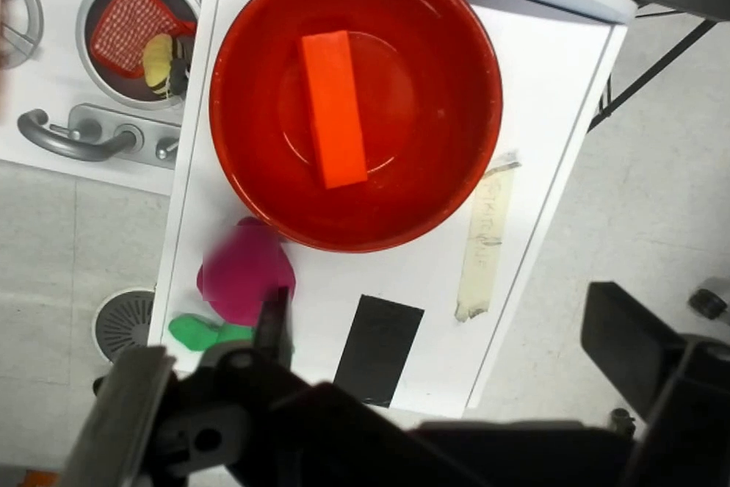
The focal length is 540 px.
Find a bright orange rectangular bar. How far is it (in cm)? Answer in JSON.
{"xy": [335, 131], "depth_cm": 32.7}
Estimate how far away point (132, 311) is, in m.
1.281
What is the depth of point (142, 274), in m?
1.255
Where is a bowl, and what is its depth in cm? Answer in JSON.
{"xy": [427, 74], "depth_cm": 32.5}
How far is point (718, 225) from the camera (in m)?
1.315
